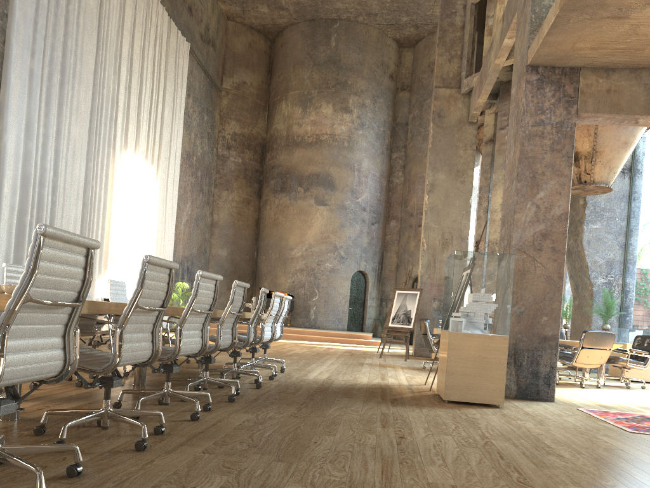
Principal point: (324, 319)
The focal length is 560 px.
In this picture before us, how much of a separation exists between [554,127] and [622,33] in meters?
1.10

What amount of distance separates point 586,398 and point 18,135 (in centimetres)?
979

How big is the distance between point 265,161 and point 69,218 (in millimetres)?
11932

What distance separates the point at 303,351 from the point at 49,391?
7.97 m

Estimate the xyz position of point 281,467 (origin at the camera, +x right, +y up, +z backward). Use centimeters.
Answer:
(-22, -74, -279)

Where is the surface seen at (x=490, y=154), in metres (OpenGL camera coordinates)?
(4.23, 4.20, -14.22)

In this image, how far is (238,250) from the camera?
2145cm

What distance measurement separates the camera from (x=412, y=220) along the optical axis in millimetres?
20906

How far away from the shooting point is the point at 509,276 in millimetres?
53740

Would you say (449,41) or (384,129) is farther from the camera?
(384,129)

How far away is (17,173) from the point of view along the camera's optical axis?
9.51 m

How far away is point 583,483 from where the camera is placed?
2.94 meters

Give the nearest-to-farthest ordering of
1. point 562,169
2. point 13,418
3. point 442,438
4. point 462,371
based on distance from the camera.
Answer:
point 13,418, point 442,438, point 462,371, point 562,169

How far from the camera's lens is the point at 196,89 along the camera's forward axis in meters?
18.2

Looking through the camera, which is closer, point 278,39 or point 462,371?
point 462,371

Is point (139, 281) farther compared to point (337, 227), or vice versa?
point (337, 227)

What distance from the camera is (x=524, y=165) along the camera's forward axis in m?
6.45

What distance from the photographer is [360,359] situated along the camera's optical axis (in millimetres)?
11082

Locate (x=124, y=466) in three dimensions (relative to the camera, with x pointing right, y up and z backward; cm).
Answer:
(-94, -69, -261)

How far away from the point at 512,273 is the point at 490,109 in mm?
40205

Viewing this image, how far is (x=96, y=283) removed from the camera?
12.5m

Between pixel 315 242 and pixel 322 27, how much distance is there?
7789 millimetres

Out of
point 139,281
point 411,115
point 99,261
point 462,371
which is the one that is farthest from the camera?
point 411,115
